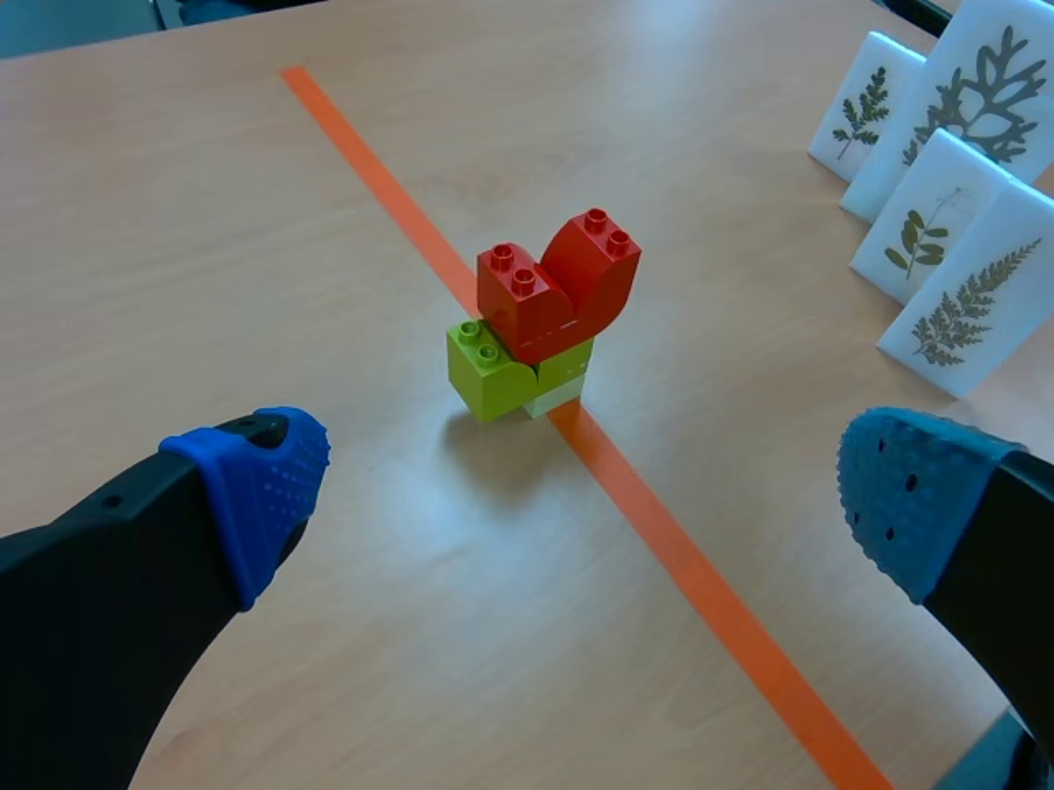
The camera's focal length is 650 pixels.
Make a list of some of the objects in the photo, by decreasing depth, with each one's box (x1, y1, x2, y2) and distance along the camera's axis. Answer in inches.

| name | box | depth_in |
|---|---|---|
| white tile with leaf | [809, 31, 924, 181] | 17.0 |
| white tile with leaf | [851, 130, 1013, 304] | 14.8 |
| white tile with leaf | [842, 0, 1054, 222] | 14.4 |
| white tile with leaf | [878, 181, 1054, 397] | 12.9 |
| red and green toy block | [446, 209, 641, 421] | 10.9 |
| orange tape strip | [282, 67, 891, 790] | 10.1 |

